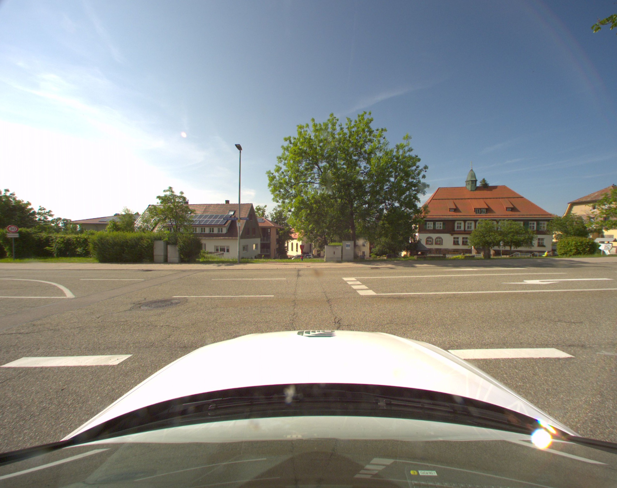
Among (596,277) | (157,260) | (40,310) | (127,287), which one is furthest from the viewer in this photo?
(157,260)

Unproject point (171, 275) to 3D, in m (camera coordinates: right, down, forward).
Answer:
(-6.79, 1.56, 11.15)

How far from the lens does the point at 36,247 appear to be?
2257 cm

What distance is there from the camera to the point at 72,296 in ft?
22.9

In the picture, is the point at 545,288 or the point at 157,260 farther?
the point at 157,260

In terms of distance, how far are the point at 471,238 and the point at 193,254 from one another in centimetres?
5941

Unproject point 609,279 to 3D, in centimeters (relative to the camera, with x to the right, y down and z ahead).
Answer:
(1155, 141, 900)

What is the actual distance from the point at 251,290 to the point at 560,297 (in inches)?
348

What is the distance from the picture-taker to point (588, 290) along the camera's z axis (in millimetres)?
7070

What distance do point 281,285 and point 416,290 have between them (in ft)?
14.7

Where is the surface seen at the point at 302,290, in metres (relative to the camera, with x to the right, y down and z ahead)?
(-0.34, 1.51, 7.42)

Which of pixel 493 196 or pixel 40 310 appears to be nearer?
pixel 40 310

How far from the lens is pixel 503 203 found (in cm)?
5450

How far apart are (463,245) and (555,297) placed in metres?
56.6

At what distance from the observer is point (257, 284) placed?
8.46m

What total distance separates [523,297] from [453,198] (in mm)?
61372

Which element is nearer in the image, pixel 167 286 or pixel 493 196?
pixel 167 286

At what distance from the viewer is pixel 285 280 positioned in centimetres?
922

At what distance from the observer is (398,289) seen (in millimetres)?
7384

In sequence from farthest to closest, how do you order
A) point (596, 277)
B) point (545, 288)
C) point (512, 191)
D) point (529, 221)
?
1. point (512, 191)
2. point (529, 221)
3. point (596, 277)
4. point (545, 288)

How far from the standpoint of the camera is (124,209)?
25952mm

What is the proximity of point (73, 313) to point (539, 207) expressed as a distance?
74125 mm

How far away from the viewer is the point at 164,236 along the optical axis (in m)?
16.2
